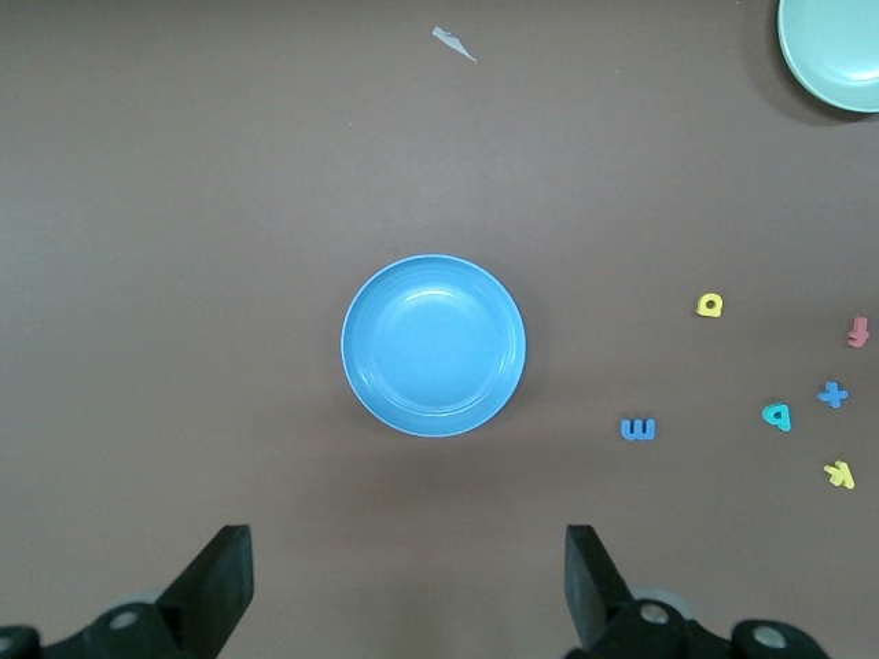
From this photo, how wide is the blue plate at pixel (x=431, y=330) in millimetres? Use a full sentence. Measured across, the blue plate at pixel (x=431, y=330) comes to 197 mm.
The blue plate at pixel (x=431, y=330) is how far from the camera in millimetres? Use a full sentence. The camera sees the blue plate at pixel (x=431, y=330) at a depth of 587 mm.
